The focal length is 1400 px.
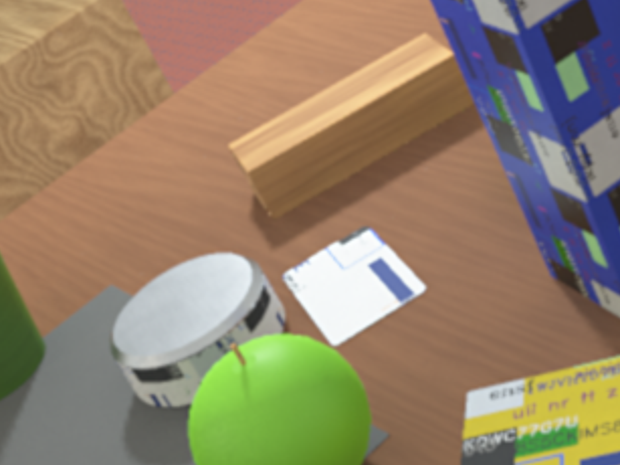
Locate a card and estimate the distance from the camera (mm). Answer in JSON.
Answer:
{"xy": [352, 286], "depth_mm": 726}

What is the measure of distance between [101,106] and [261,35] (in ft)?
2.450

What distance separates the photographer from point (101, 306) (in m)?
0.825

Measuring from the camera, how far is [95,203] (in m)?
0.945

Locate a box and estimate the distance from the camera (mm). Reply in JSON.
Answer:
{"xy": [586, 69], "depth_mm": 547}

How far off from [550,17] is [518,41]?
0.62 inches

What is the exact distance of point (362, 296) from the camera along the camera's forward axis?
28.13 inches

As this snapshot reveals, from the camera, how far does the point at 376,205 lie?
0.784 metres

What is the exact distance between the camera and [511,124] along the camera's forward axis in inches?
23.13

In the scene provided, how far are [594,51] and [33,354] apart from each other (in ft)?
1.279

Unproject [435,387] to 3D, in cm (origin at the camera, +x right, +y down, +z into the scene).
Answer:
(5.6, 6.9, 63.1)

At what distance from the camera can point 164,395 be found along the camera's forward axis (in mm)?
697

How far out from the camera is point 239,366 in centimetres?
58.0

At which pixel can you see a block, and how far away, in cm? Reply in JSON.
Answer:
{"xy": [352, 124], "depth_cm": 81.1}

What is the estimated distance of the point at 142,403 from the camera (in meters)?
0.724

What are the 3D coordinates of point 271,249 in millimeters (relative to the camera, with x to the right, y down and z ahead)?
(-21, 10, 794)
